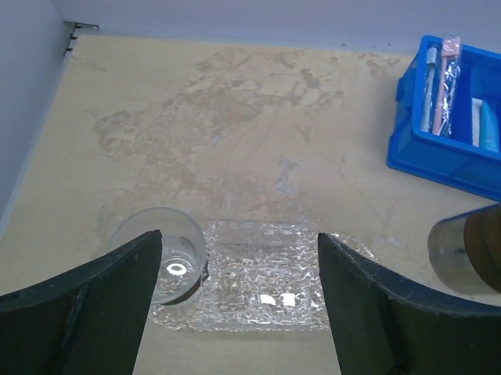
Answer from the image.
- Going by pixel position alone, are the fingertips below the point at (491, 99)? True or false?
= true
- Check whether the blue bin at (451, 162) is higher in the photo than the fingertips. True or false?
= true
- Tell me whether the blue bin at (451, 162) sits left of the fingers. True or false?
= false
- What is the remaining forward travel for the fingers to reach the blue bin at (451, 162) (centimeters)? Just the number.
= 20.8
